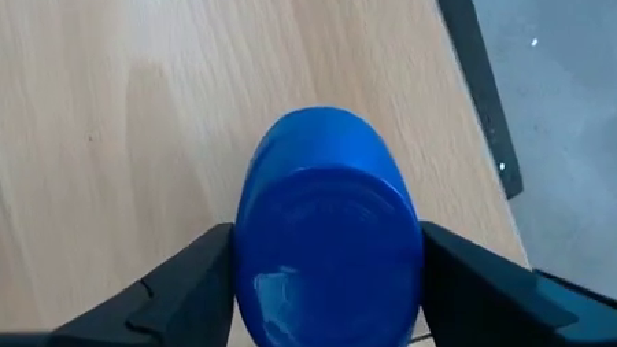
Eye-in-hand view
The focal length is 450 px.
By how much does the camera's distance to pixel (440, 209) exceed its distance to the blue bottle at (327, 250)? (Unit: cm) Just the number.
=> 9.6
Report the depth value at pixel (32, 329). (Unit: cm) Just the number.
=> 32.1
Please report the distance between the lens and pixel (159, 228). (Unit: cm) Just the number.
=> 18.0
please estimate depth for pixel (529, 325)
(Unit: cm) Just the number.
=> 6.5
